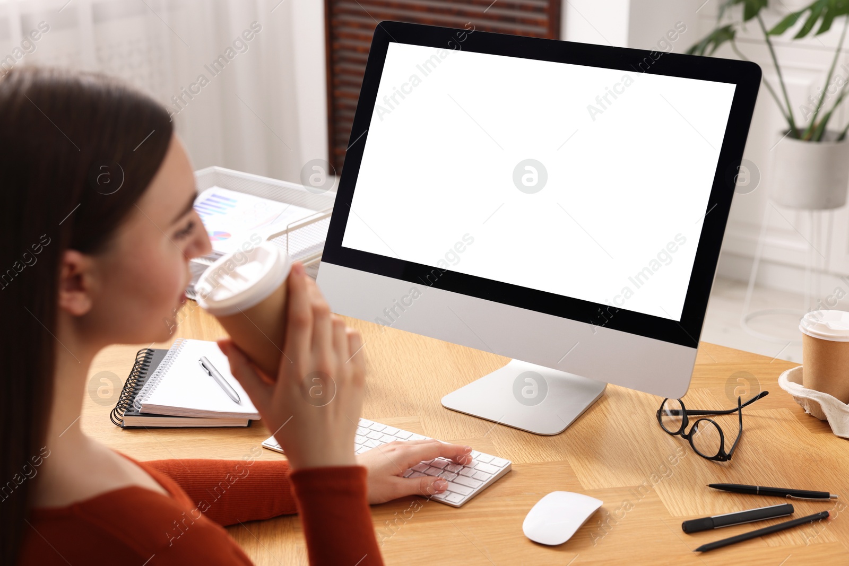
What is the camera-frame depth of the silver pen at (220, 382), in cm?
115.0
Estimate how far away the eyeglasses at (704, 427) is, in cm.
106.4
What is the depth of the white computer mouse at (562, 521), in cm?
87.7
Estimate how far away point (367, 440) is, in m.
0.978
